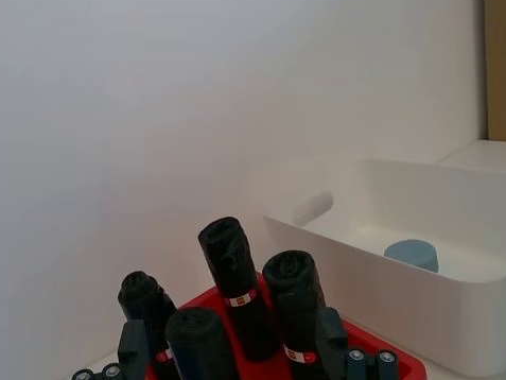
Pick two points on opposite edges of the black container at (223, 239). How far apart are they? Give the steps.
Real size ≈ 3.7 cm
Edge pixels: (222, 296), (257, 283)
Apparent size = √((257 − 222)² + (296 − 283)²) = 37 px
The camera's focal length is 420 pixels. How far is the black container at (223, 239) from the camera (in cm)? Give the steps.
Distance = focal length × real size / apparent size = 420 × 3.7 / 37 = 42.0 cm
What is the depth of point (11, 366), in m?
0.481
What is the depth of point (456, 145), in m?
0.811
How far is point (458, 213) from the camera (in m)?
0.506
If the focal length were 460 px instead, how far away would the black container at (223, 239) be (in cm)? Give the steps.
Distance = focal length × real size / apparent size = 460 × 3.7 / 37 = 46.0 cm
